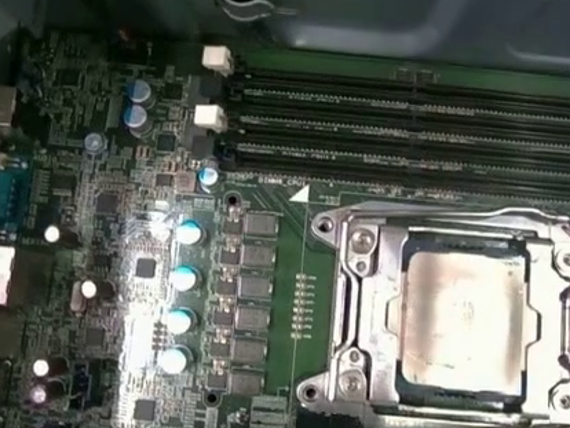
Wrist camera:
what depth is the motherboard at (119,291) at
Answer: Around 18.4 centimeters.
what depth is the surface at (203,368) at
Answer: Around 18.0 centimeters.
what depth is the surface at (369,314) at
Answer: Around 17.7 centimeters.
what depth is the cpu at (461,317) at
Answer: Around 17.5 centimeters.
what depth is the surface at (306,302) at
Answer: Around 18.3 centimeters.
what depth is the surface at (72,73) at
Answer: Around 19.7 centimeters.
